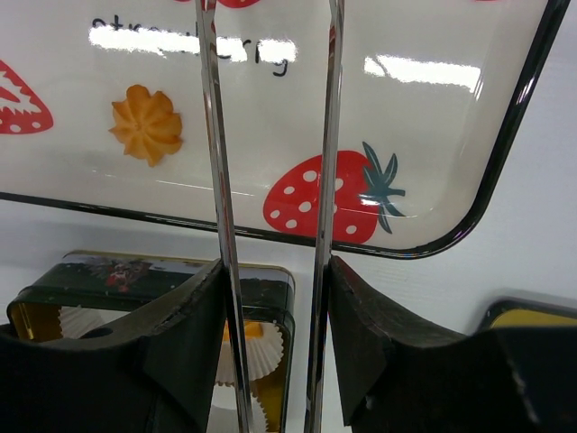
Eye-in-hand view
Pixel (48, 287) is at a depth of 20 centimeters.
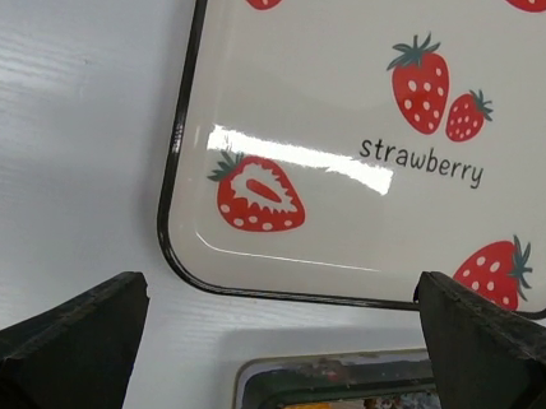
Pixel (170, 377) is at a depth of 31 centimeters.
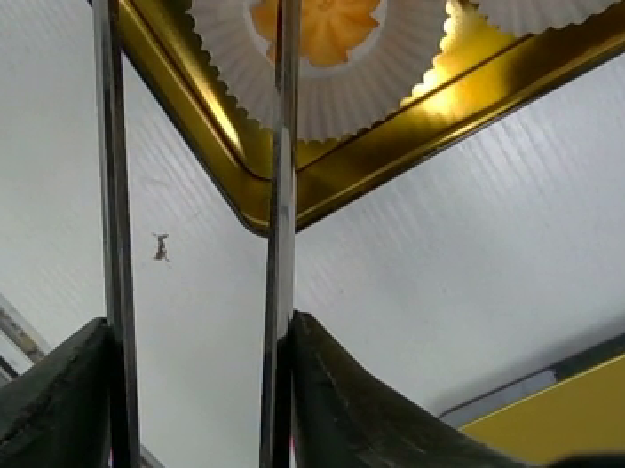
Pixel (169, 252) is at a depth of 28 centimeters.
